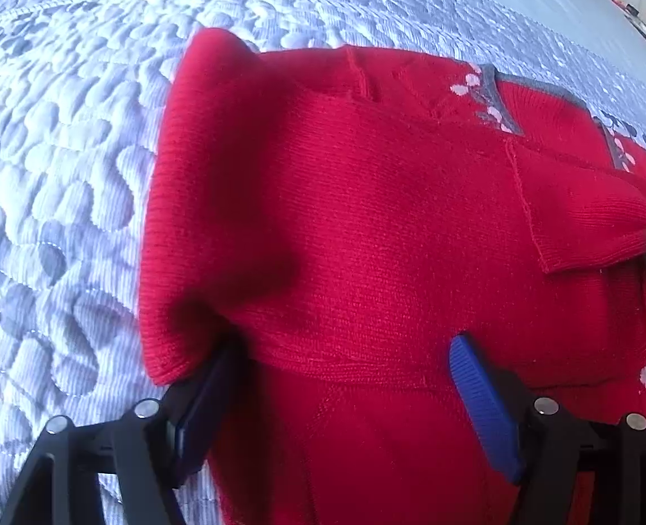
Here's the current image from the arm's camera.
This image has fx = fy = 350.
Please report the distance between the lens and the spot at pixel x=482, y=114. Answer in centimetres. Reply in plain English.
The range from the camera to the spot at pixel x=482, y=114 is 18.5cm.
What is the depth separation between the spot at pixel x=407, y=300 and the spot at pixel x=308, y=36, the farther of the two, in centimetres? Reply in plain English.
The range offset of the spot at pixel x=308, y=36 beyond the spot at pixel x=407, y=300 is 7.0cm.
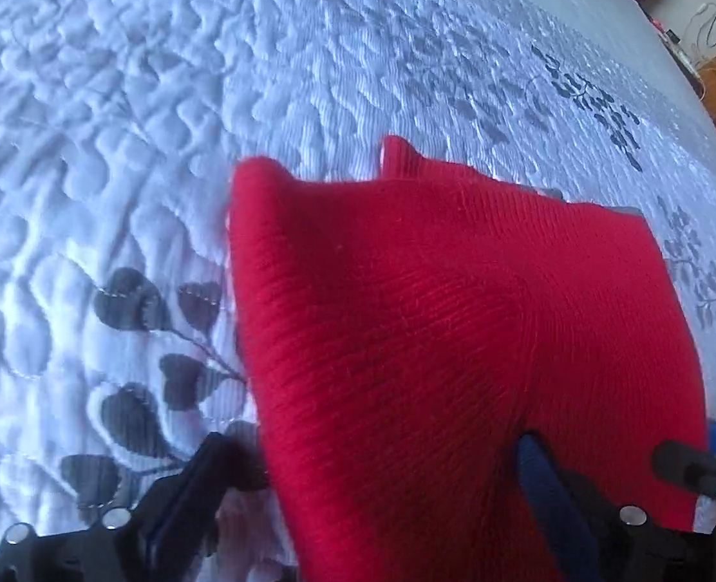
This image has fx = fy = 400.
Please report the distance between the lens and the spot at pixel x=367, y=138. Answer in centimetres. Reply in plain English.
The range from the camera to the spot at pixel x=367, y=138 is 18.7cm.
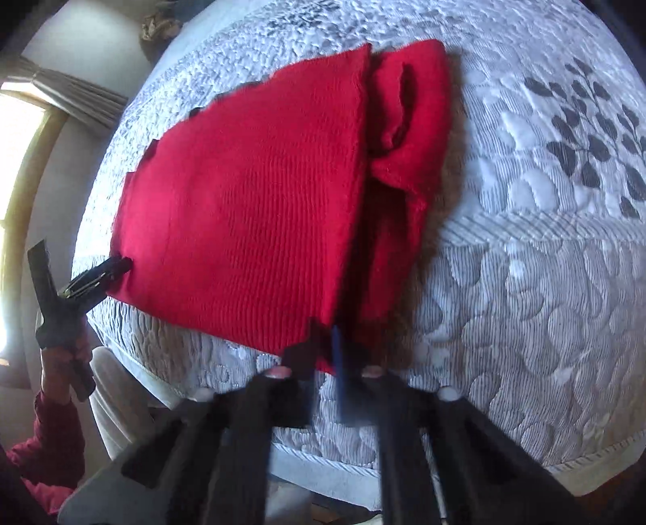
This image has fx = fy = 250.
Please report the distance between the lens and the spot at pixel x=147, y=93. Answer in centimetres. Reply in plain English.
The range from the camera to the spot at pixel x=147, y=93 is 51.9cm.
